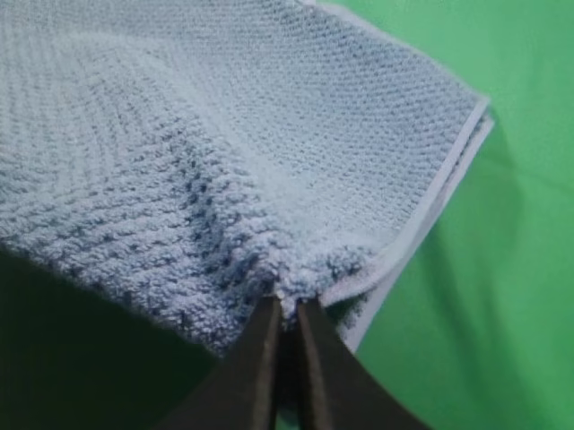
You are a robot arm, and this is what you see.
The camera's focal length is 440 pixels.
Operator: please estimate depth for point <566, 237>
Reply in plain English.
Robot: It's roughly 32.3 cm from the lens.
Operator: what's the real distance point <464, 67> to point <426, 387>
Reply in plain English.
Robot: Roughly 25.4 cm.
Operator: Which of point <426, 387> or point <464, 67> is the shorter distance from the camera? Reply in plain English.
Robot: Point <426, 387> is in front.
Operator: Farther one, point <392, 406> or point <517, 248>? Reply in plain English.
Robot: Point <517, 248>, I'd say.
